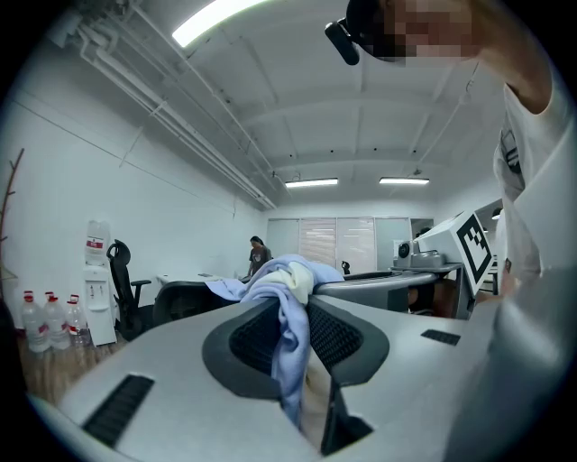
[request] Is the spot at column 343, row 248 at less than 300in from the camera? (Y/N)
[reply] Y
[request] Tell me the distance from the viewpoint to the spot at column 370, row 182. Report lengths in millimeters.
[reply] around 3573mm
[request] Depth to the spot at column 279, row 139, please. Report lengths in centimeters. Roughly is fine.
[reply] around 270cm
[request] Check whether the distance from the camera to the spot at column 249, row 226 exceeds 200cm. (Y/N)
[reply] Y
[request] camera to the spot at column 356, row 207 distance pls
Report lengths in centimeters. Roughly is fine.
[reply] around 359cm
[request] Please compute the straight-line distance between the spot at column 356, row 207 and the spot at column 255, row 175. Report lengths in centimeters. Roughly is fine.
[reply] around 297cm
